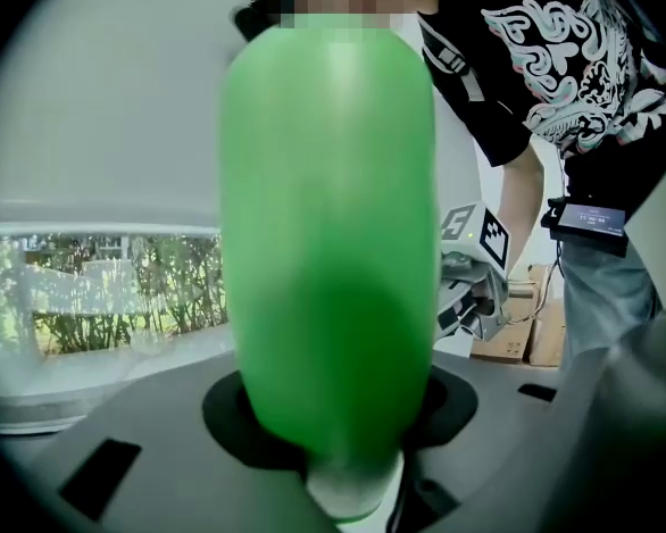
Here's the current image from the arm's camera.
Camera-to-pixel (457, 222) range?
about 7 in
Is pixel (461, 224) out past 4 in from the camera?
yes
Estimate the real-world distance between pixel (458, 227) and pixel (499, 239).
about 2 in
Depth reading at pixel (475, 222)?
about 6 in
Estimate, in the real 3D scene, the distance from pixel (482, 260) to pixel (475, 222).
about 2 in
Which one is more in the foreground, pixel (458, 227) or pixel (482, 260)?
pixel (482, 260)
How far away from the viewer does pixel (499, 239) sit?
about 6 in
